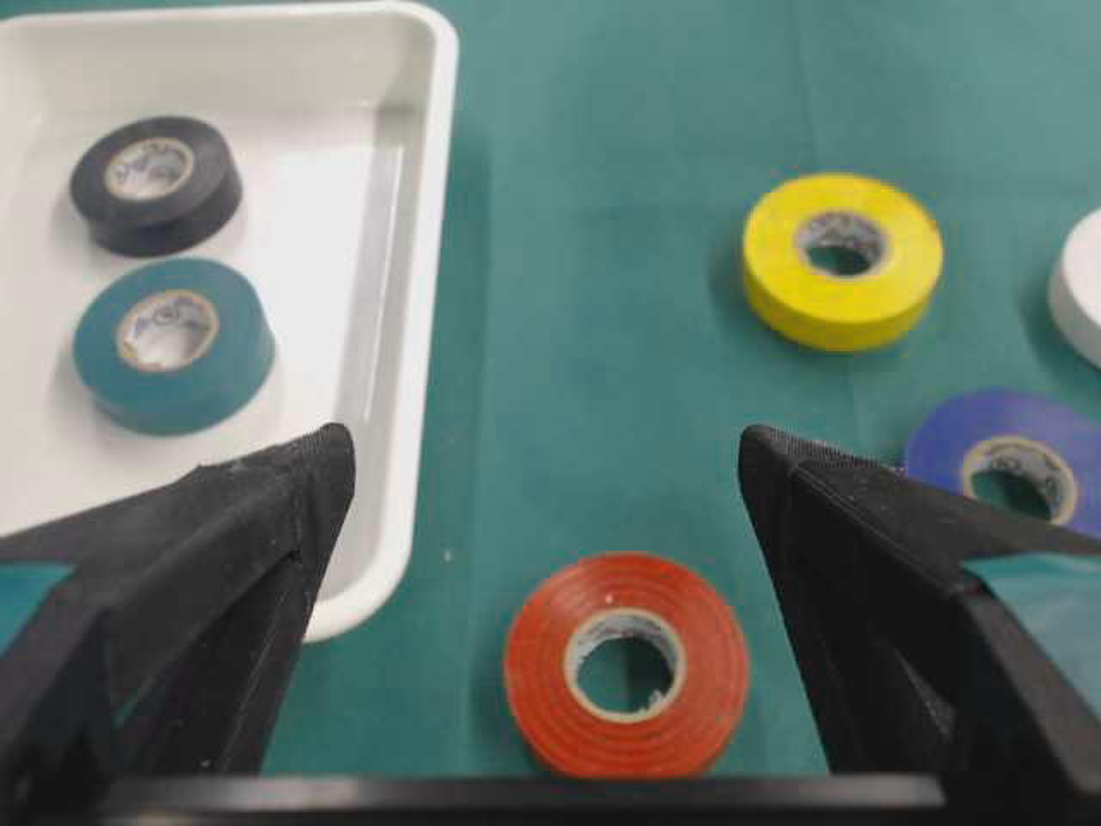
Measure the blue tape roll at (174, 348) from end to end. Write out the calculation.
True size ≈ 6.9 cm
Edge pixels: (83, 380), (262, 314)
Apparent size = √((262 − 83)² + (380 − 314)²) = 191 px
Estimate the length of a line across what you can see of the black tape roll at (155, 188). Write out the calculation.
True size ≈ 6.4 cm
Edge pixels: (83, 212), (230, 160)
Apparent size = √((230 − 83)² + (212 − 160)²) = 156 px
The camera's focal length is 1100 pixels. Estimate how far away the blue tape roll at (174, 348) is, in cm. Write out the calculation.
Depth = focal length × true size / apparent size = 1100 × 6.9 / 191 = 39.7 cm
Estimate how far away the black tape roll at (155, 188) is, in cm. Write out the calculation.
Depth = focal length × true size / apparent size = 1100 × 6.4 / 156 = 45.1 cm
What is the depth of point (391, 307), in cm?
43.1
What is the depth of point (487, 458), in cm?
39.9
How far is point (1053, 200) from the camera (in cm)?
45.2
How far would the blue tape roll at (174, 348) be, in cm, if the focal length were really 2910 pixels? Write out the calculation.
Depth = focal length × true size / apparent size = 2910 × 6.9 / 191 = 105.1 cm
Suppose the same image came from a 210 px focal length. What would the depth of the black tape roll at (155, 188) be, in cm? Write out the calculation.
Depth = focal length × true size / apparent size = 210 × 6.4 / 156 = 8.6 cm
